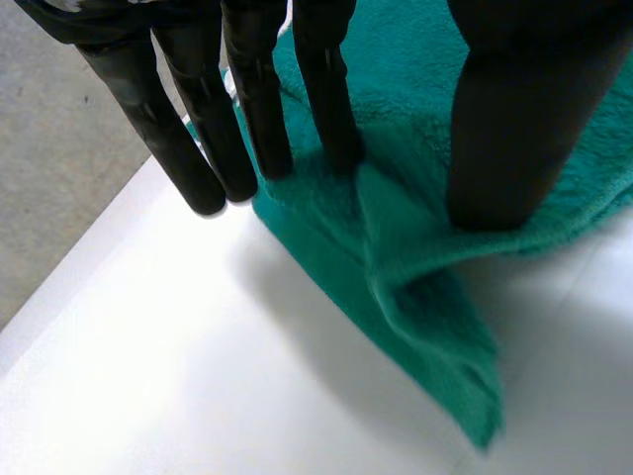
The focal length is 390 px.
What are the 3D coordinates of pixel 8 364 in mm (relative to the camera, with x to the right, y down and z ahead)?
(-342, 137, 426)

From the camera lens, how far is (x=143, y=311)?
13.37 inches

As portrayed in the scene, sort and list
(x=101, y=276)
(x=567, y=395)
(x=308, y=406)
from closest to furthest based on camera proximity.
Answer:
(x=567, y=395) < (x=308, y=406) < (x=101, y=276)

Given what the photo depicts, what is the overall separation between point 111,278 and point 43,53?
280 mm

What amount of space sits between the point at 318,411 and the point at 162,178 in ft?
1.217

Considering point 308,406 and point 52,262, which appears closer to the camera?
point 308,406

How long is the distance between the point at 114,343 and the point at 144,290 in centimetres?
5.2

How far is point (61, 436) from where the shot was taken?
300mm

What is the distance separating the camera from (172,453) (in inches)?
9.15

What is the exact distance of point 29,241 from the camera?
0.494 m

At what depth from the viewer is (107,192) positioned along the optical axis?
1.729ft

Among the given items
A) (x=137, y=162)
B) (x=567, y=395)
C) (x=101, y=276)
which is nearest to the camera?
(x=567, y=395)

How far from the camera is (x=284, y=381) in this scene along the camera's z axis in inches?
8.77

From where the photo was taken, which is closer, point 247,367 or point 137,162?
point 247,367

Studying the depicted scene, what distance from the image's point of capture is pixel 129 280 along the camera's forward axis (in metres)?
0.385

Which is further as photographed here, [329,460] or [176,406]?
[176,406]

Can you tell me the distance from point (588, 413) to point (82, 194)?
56.6 cm

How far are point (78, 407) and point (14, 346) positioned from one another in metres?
0.207

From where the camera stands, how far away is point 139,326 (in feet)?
1.078

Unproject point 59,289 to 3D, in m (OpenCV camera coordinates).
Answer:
(-0.309, 0.058, 0.461)

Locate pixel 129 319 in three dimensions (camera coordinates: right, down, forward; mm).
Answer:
(-168, 70, 344)

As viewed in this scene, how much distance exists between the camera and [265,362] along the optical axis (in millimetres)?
238

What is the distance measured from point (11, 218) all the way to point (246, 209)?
34.3 cm
